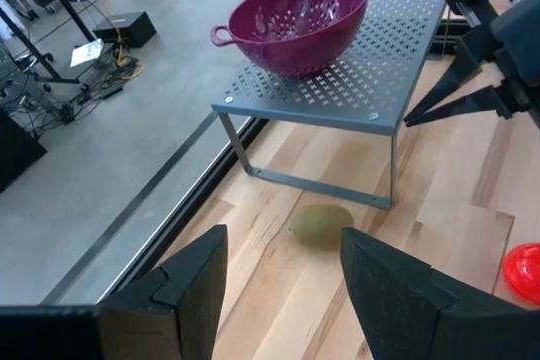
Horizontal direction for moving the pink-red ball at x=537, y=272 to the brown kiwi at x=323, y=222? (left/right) left
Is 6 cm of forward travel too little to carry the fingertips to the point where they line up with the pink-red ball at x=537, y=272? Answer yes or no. yes
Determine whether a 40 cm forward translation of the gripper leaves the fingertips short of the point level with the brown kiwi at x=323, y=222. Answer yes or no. no
